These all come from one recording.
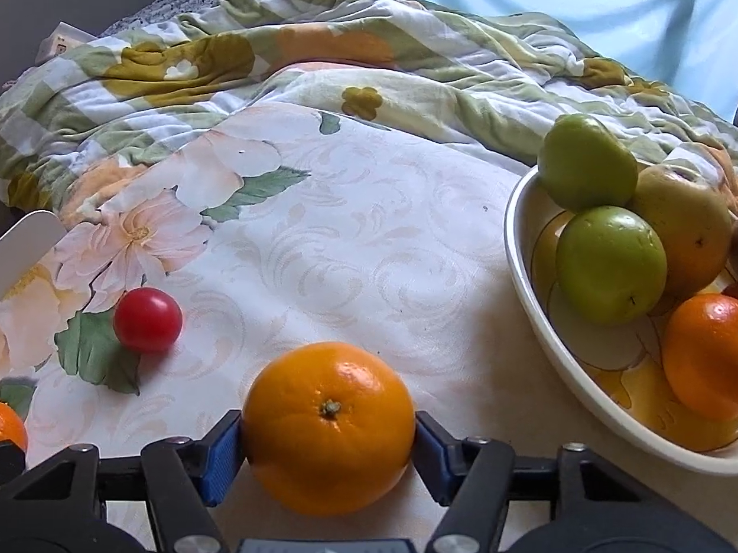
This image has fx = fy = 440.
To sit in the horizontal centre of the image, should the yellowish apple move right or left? left
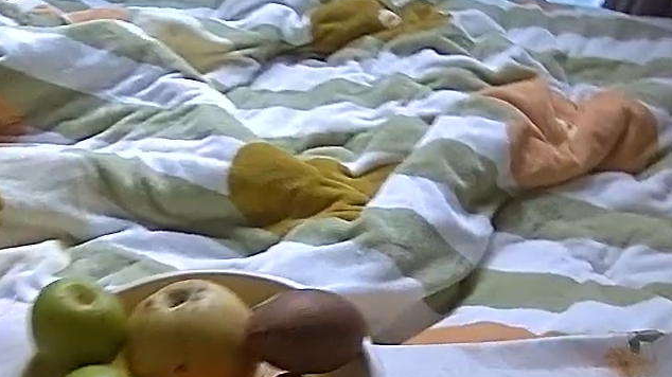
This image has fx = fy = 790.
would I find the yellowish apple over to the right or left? left
